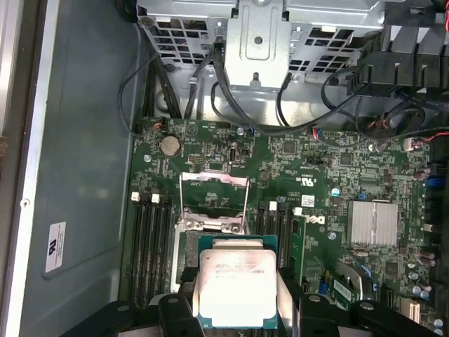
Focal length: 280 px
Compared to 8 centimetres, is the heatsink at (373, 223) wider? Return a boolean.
False

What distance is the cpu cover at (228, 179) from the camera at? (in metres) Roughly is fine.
0.29

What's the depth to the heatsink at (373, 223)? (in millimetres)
268

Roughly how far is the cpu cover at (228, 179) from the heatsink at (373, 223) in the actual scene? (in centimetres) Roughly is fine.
15

